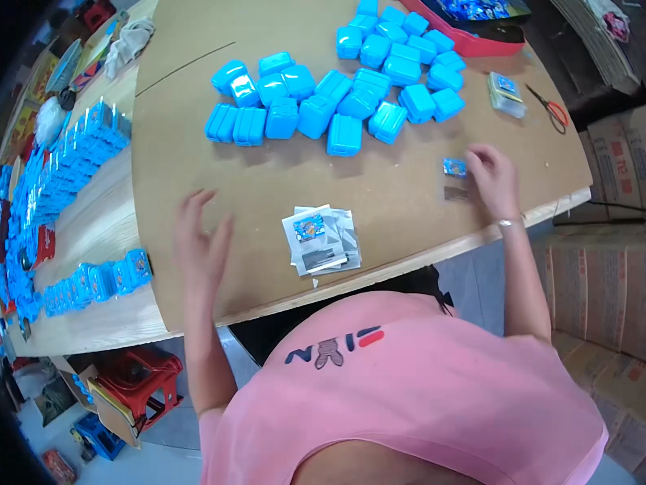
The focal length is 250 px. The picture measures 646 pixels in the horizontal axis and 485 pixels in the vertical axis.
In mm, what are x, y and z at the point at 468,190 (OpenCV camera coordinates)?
(238, -88, 355)

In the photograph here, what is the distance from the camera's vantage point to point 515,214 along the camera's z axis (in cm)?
26.6

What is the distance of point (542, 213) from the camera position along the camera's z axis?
1.155 ft

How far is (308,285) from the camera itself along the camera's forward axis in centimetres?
36.5

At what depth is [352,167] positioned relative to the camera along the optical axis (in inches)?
14.35

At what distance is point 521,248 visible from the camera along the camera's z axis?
0.866 ft

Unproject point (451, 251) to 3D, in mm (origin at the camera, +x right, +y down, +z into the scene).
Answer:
(206, 14, 364)

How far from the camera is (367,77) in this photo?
0.32 metres

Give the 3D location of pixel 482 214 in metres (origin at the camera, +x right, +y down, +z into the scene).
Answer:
(0.267, -0.049, 0.356)

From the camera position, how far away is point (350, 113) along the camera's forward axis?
0.33 m

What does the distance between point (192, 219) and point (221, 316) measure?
0.18m

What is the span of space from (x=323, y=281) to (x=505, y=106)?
18.92 inches

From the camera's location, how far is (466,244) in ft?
1.19

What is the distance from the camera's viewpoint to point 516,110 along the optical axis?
33.3cm

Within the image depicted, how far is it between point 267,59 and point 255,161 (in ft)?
0.58

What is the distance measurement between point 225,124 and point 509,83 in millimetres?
557
